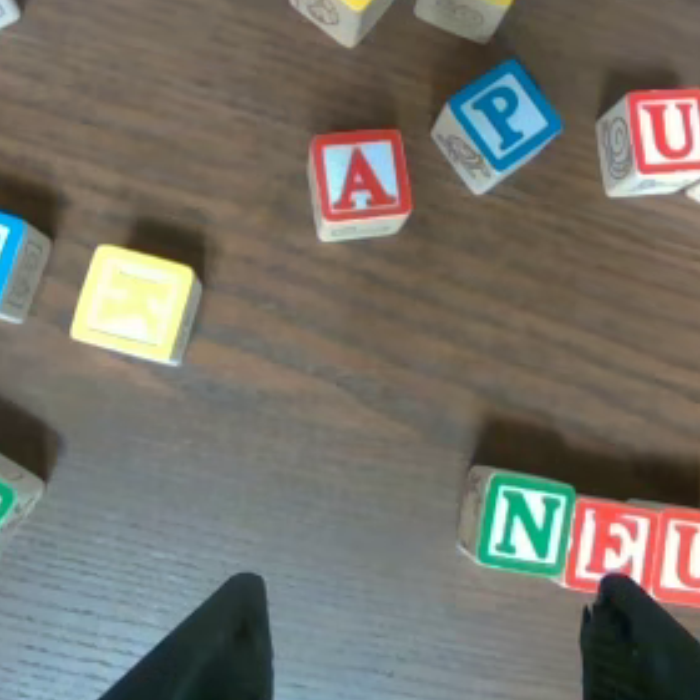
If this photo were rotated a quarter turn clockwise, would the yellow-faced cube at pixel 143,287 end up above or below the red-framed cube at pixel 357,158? above
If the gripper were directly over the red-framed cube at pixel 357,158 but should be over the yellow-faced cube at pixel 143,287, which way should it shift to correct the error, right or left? left
